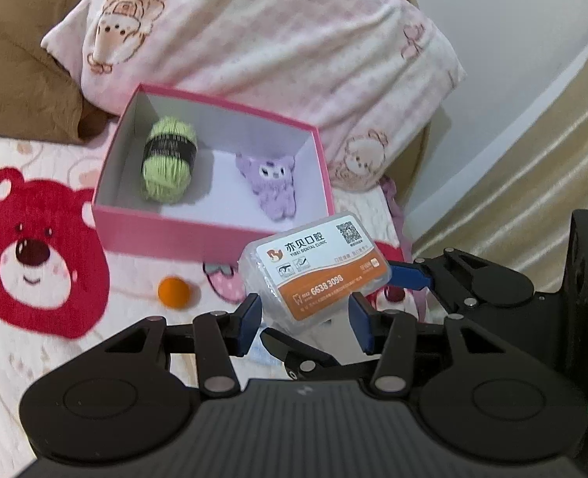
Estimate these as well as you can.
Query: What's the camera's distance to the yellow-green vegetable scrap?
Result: I can't find the yellow-green vegetable scrap in this picture.
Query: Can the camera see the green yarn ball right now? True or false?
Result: True.
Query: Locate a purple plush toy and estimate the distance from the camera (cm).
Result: (x=271, y=182), 45.2 centimetres
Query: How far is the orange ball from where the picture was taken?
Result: 31.0 centimetres.
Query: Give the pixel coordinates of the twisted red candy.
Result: I can't spot any twisted red candy.
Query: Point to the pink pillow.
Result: (x=300, y=57)
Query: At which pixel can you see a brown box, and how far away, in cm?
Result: I can't answer that: there isn't a brown box in the photo.
